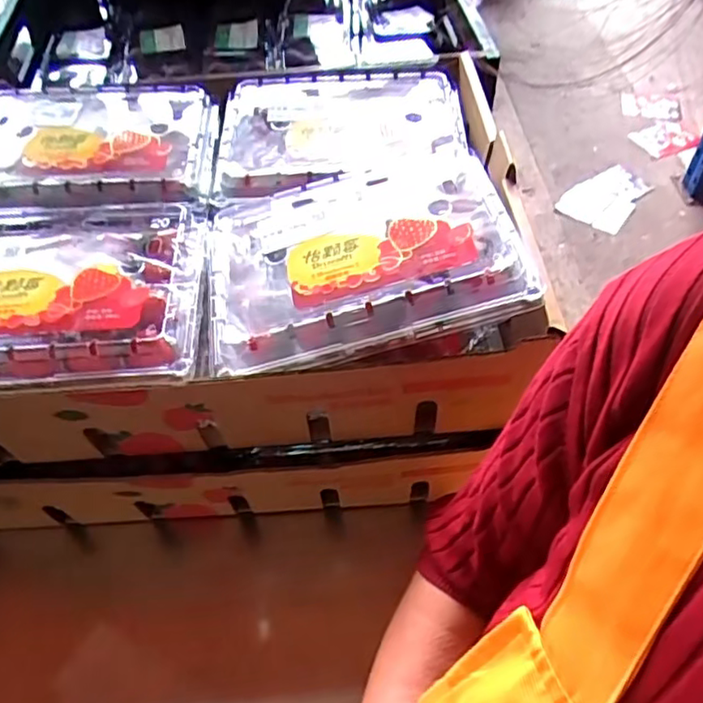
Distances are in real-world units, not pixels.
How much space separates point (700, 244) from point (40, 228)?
499mm

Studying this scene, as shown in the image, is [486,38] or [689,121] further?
[689,121]

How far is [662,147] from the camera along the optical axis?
2.07 metres

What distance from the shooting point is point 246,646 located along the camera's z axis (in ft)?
1.71

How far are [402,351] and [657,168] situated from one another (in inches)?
75.28

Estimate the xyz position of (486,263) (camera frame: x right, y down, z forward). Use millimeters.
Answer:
(90, -59, 417)

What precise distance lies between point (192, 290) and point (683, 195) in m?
1.89

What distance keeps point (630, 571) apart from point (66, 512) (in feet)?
1.69

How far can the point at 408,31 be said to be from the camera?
0.92 metres

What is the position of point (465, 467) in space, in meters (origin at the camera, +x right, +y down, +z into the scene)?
(0.098, 0.099, 0.531)

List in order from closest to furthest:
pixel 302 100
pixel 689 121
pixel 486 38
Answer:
pixel 302 100
pixel 486 38
pixel 689 121

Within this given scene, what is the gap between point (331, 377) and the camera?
424 millimetres

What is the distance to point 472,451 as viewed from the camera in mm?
514

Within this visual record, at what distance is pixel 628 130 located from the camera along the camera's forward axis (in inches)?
84.93

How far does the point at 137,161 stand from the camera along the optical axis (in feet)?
1.85

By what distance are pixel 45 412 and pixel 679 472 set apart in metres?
0.40

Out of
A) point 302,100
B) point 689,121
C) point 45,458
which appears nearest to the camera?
point 45,458

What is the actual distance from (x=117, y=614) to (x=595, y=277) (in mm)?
1575

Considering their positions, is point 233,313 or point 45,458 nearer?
point 233,313

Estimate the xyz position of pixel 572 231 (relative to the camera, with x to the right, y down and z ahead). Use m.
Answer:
(0.658, -0.358, 1.850)

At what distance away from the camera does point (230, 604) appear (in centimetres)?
54.9

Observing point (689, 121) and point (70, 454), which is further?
point (689, 121)

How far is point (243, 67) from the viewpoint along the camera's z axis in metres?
0.88
